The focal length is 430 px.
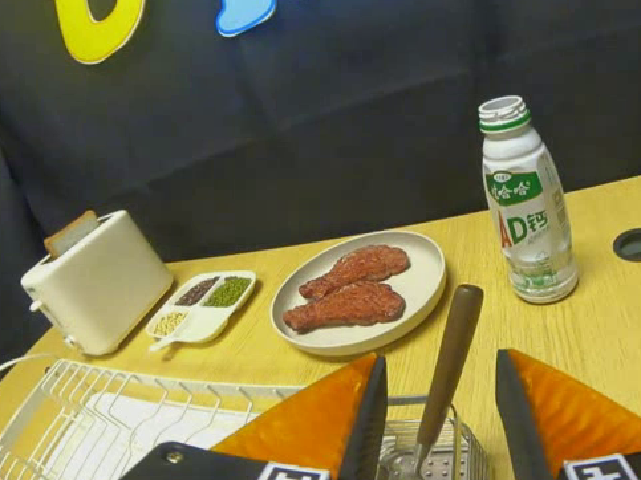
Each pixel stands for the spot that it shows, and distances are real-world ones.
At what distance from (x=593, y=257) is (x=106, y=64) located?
2.778 feet

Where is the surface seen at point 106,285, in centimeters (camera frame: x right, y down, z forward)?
(-33.8, 9.0, 61.9)

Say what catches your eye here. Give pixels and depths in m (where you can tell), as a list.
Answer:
- white drink bottle (527, 202): 0.279 m
- white wire dish rack (94, 420)
- round beige plate (421, 279): 0.445 m
- white toaster (97, 283): 0.603 m
- spoon (433, 414)

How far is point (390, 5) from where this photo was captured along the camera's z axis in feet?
1.510

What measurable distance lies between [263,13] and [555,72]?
412 mm

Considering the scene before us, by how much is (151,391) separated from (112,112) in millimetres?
572

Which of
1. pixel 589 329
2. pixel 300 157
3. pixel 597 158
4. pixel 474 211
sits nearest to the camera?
pixel 589 329

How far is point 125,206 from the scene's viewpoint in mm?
855

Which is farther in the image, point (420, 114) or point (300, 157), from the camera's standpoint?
point (300, 157)

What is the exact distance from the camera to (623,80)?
392 mm

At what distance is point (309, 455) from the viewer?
0.093 meters

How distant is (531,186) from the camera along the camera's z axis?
0.892 ft

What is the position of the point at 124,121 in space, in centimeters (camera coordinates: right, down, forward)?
(-38.6, -23.4, 74.0)

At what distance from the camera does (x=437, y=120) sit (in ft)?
1.705

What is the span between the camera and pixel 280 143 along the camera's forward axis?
0.642 metres

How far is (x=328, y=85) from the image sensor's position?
0.558m

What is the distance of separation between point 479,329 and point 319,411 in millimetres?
275

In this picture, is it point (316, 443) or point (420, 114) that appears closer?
point (316, 443)
